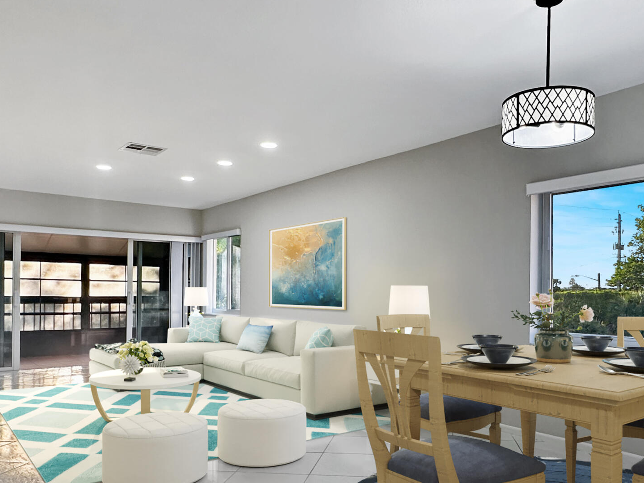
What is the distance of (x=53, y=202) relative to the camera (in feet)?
26.8

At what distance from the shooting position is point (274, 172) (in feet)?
21.4

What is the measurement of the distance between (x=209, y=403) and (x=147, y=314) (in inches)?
162

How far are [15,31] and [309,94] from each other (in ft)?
5.56

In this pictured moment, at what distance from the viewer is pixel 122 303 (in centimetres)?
1063

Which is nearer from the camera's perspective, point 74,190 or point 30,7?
point 30,7

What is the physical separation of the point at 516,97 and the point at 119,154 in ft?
14.0

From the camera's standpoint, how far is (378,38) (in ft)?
10.3

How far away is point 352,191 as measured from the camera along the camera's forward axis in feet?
20.0

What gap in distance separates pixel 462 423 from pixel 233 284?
591cm

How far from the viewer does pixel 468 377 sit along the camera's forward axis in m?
2.20

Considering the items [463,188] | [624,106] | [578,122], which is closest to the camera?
[578,122]

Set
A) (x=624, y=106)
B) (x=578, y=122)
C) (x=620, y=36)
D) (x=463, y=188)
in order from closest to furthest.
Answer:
(x=578, y=122)
(x=620, y=36)
(x=624, y=106)
(x=463, y=188)

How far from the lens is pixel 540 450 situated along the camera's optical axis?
3.78 meters

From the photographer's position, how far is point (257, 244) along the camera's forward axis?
7709 millimetres

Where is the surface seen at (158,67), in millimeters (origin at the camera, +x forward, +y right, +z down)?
(3663, -956, -1021)

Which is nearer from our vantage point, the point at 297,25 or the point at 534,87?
the point at 297,25

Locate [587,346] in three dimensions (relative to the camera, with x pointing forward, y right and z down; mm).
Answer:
(2802, 1381, 551)

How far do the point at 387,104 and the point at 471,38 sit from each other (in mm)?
1135

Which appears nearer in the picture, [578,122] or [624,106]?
[578,122]

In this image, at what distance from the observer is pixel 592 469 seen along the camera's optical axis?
1817 millimetres

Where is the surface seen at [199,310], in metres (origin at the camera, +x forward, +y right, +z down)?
(9.18, -1.88, 1.14)

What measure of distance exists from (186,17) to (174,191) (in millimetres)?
5014
